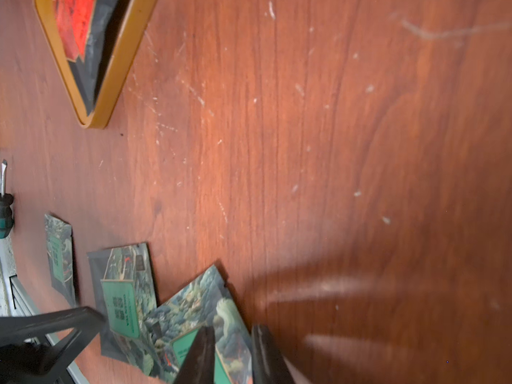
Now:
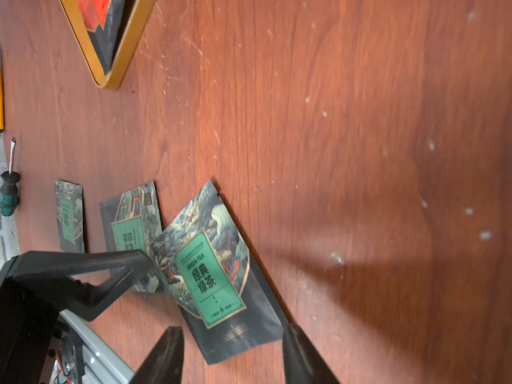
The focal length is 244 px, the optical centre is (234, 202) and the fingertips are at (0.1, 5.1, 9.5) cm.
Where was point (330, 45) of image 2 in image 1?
[399, 120]
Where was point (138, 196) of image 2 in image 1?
[129, 257]
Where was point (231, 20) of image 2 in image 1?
[242, 64]
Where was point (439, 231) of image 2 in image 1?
out of view
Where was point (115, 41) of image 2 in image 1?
[96, 77]
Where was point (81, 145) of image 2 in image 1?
[68, 182]
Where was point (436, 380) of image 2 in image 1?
out of view
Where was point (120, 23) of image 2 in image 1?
[101, 58]
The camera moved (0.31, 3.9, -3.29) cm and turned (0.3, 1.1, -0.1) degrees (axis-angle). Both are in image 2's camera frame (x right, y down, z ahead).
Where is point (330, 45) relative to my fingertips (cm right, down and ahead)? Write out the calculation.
Match in image 1: (399, 120)
Lens distortion: small, but non-square pixels can throw off triangulation
Estimated depth ~ 9.6 cm
Right of the camera ~ 3.8 cm
Down from the camera ~ -5.8 cm
From the fingertips = (right, down, depth) - fingertips = (3.8, -5.8, 9.6) - (0.1, 5.1, 9.5) = (3.7, -10.9, 0.1) cm
Between the fingers? no
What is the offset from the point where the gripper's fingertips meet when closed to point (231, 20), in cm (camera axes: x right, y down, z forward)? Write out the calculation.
Match in image 1: (242, 64)
Lens distortion: small, but non-square pixels can throw off triangulation
Estimated depth ~ 12.3 cm
Right of the camera ~ -0.1 cm
Down from the camera ~ -8.6 cm
From the fingertips = (right, down, depth) - fingertips = (-0.1, -8.6, 12.3) - (0.1, 5.1, 9.5) = (-0.2, -13.7, 2.8) cm
Between the fingers? no
